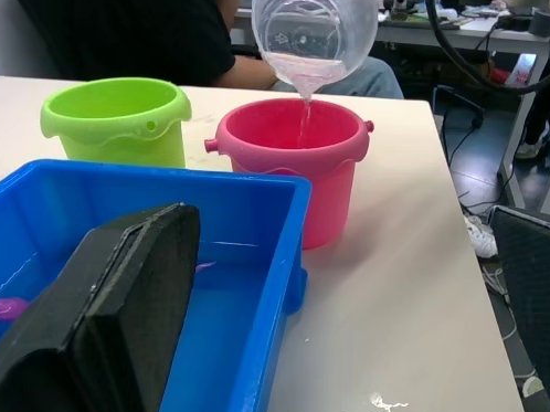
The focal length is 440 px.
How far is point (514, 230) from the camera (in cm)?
8.8
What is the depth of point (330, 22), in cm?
30.7
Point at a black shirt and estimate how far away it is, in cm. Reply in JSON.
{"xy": [157, 27], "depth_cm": 84.5}
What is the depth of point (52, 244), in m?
0.303
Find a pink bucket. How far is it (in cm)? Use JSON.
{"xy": [328, 158], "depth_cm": 29.2}
